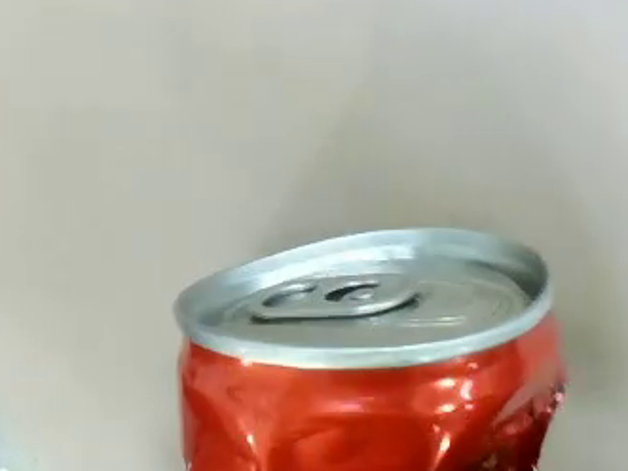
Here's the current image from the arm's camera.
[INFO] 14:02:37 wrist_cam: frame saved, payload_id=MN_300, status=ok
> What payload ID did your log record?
MN_300
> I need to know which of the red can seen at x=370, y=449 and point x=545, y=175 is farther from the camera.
Point x=545, y=175.
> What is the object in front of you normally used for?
It is normally used to hold a drink.
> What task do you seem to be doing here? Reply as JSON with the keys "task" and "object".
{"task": "approaching or handling a crushed can", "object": "red can"}
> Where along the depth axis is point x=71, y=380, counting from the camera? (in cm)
16.2 cm.
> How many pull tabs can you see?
One pull tab
